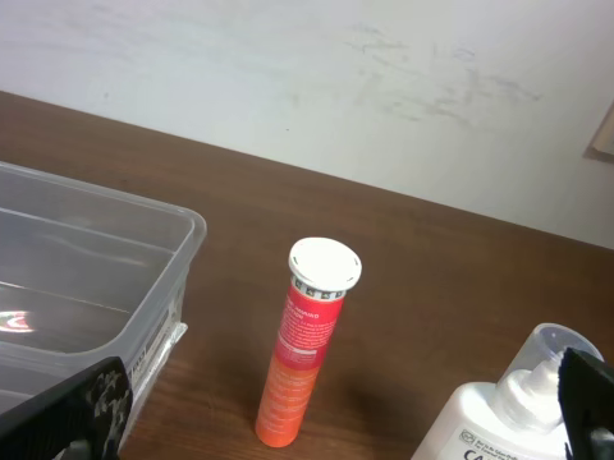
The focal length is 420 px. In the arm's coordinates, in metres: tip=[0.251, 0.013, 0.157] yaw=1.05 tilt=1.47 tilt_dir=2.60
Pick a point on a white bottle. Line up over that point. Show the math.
White bottle: at (498, 423)
Going straight down, the gripper lands: below the image
Gap right in the image ~ 0.096 m
Gap up in the image ~ 0.053 m
Image right, in the arm's axes = (cos(yaw), sin(yaw)) = (cos(1.05), sin(1.05)) = (0.498, 0.867)
Image up, in the arm's axes = (-sin(yaw), cos(yaw)) = (-0.867, 0.498)
Move = gap right * image right + gap up * image up = 0.096 * (0.498, 0.867) + 0.053 * (-0.867, 0.498) = (0.002, 0.110) m
New position = tip + move = (0.251, 0.013) + (0.002, 0.110) = (0.253, 0.123) m
Length of the move = sqrt(0.002**2 + 0.110**2) = 0.110 m
Lined up before moving (within 0.02 m)? 0.110 >= 0.02, so no
